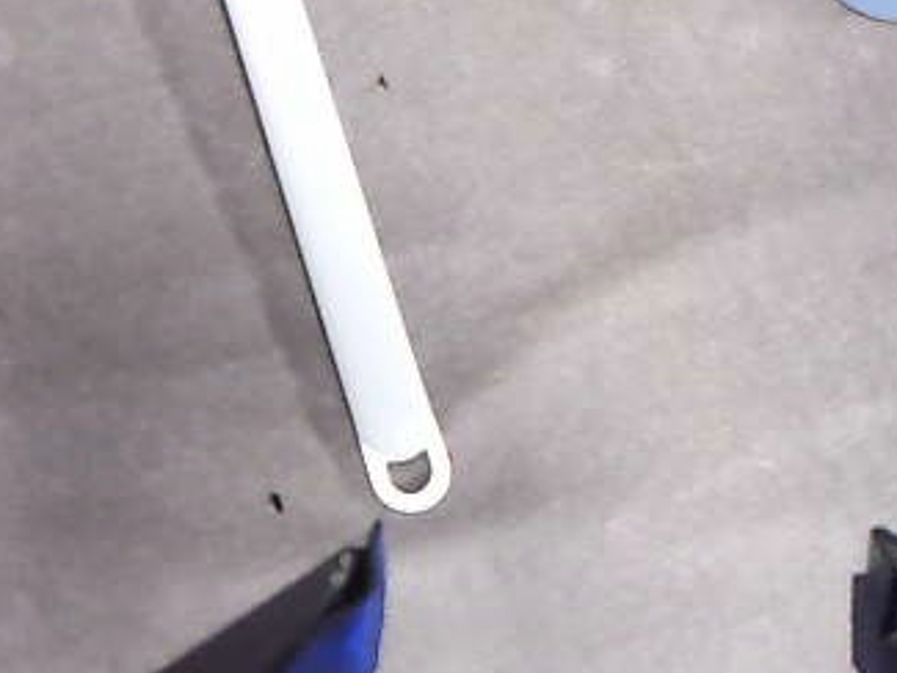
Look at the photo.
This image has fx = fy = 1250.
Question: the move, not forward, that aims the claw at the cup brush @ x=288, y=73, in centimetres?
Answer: Left: 8.7 centimeters / up: 1.9 centimeters

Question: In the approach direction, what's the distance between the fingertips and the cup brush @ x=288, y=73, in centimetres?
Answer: Around 21.6 centimeters

